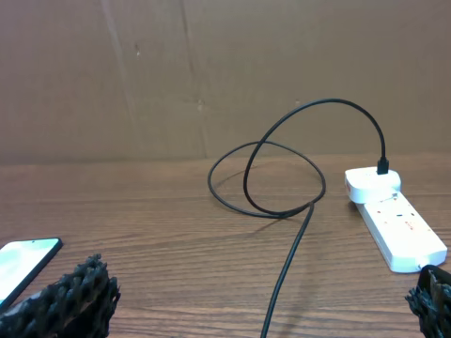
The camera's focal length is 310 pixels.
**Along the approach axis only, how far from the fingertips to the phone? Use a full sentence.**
The remaining forward travel before the fingers are even with the phone is 7.7 inches.

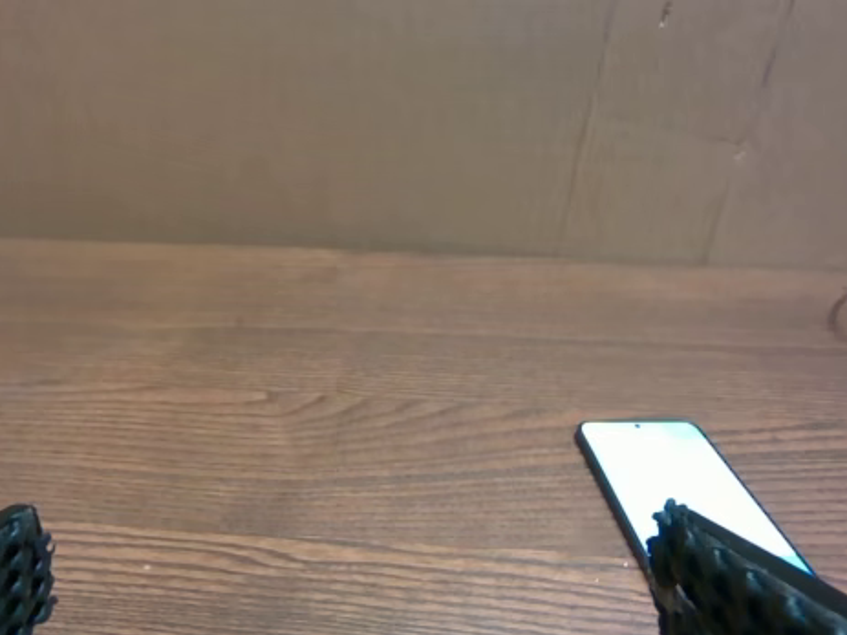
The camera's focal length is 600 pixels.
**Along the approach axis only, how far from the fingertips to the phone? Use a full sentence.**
The remaining forward travel before the fingers are even with the phone is 7.9 inches.

